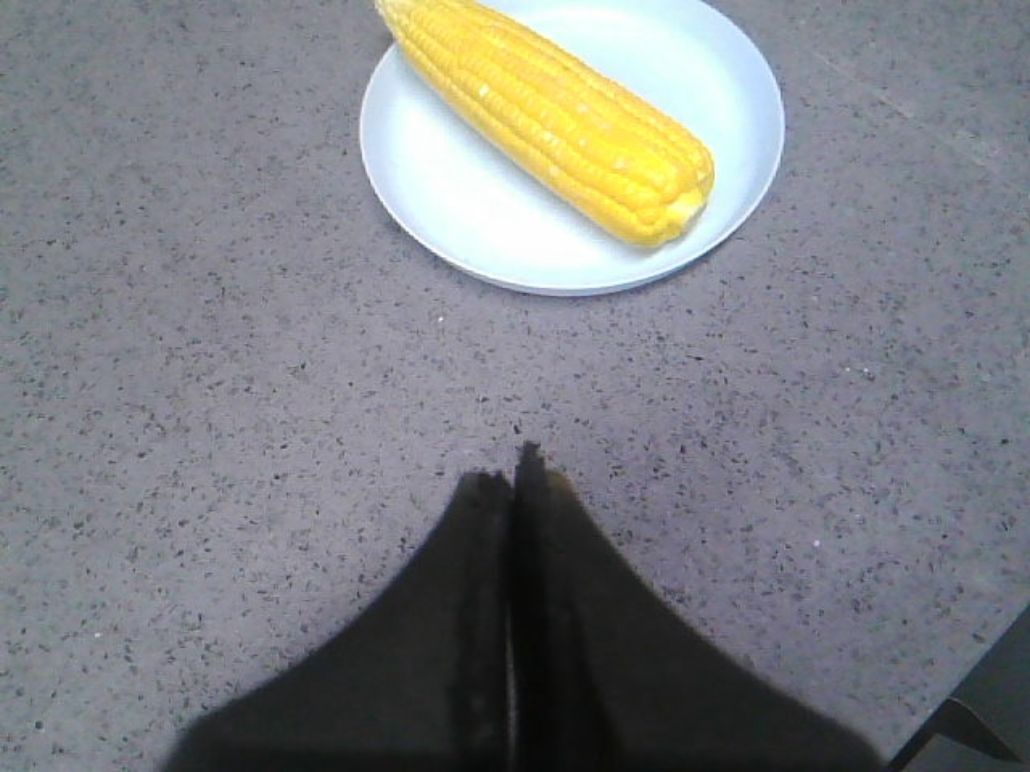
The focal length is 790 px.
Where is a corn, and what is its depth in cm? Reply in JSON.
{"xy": [585, 135], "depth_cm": 30.5}
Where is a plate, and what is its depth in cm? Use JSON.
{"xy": [444, 184], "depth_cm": 35.0}
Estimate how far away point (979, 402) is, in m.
0.294
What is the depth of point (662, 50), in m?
0.381
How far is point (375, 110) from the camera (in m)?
0.356
